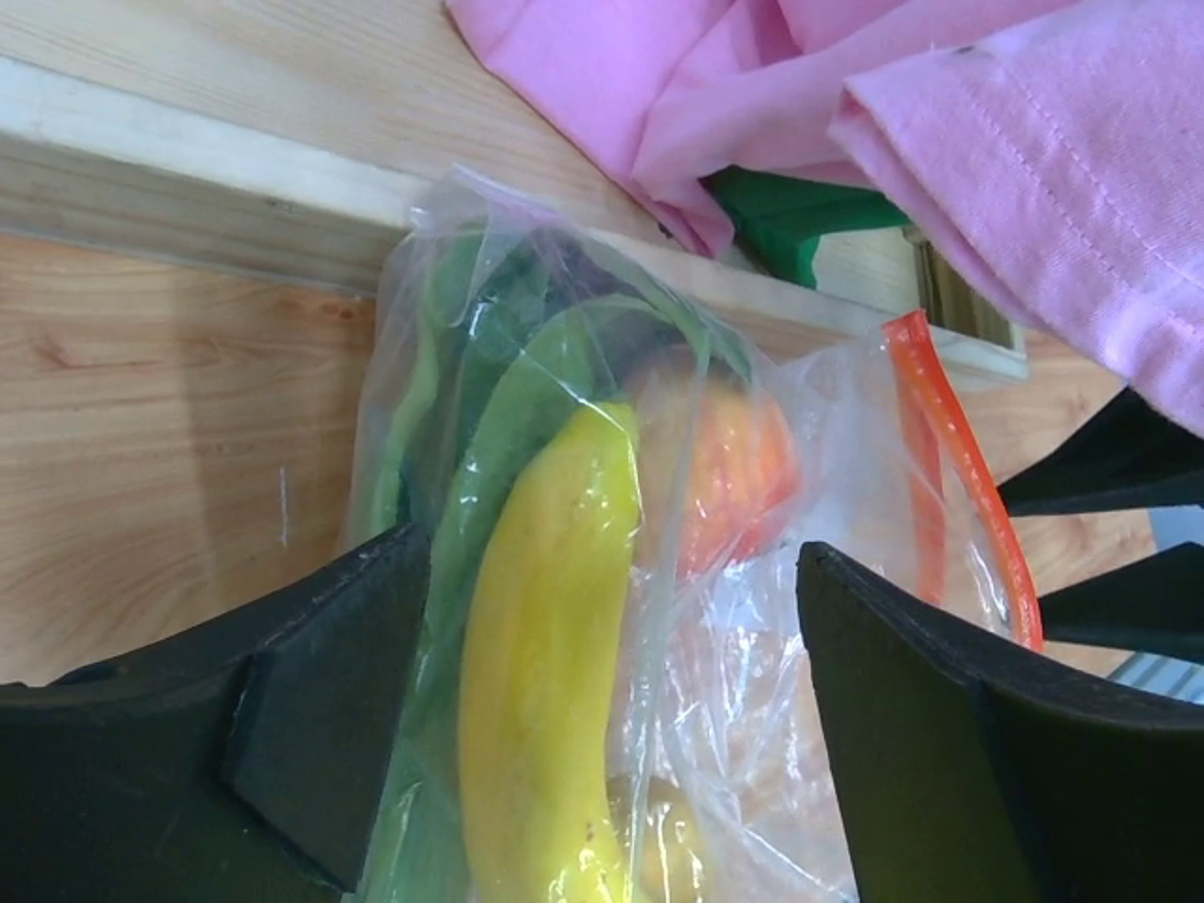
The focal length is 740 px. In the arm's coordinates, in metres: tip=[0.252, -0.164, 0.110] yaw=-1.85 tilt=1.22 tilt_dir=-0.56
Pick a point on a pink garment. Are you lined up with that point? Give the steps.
Pink garment: pixel (1054, 170)
Where the gripper would land if it went straight down: (592, 552)
Error right in the picture ≈ 0.029 m
Error up in the picture ≈ 0.057 m
Picture right, in the arm's axes = (cos(yaw), sin(yaw)) = (cos(-1.85), sin(-1.85)) = (-0.276, -0.961)
Picture up, in the arm's axes = (-sin(yaw), cos(yaw)) = (0.961, -0.276)
Move = error right × picture right + error up × picture up = 0.029 × (-0.276, -0.961) + 0.057 × (0.961, -0.276) = (0.047, -0.044) m
New position = tip + move = (0.252, -0.164) + (0.047, -0.044) = (0.299, -0.208) m
Distance to move = √(0.047² + (-0.044)²) = 0.064 m
Lined up (within 0.02 m)? 0.064 ≥ 0.02, so no
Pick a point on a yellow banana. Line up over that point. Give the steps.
Yellow banana: pixel (537, 640)
Where the gripper would land if it went straight down: (592, 552)
Error right in the picture ≈ -0.008 m
Error up in the picture ≈ -0.018 m
Picture right, in the arm's axes = (cos(yaw), sin(yaw)) = (cos(-1.85), sin(-1.85)) = (-0.276, -0.961)
Picture up, in the arm's axes = (-sin(yaw), cos(yaw)) = (0.961, -0.276)
Move = error right × picture right + error up × picture up = -0.008 × (-0.276, -0.961) + (-0.018) × (0.961, -0.276) = (-0.015, 0.013) m
New position = tip + move = (0.252, -0.164) + (-0.015, 0.013) = (0.237, -0.151) m
Distance to move = √((-0.015)² + 0.013²) = 0.01985 m
Lined up before the move (within 0.02 m)? 0.01985 < 0.02, so yes
